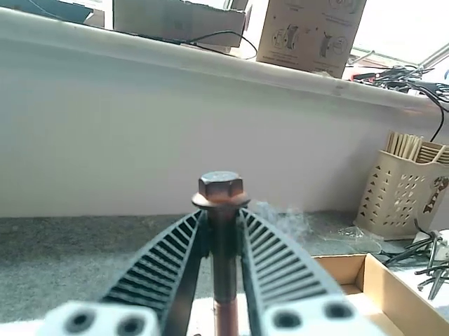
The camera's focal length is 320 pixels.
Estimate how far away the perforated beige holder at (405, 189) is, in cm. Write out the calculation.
Real size ≈ 13.9 cm
Edge pixels: (369, 173), (439, 203)
Size in pixels = √((439 − 369)² + (203 − 173)²) = 76 px
Distance from the camera = focal length × real size / size in pixels = 320 × 13.9 / 76 = 58.5 cm
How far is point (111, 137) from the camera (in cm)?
44.3
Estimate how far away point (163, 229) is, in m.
0.475
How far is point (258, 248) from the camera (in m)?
0.103
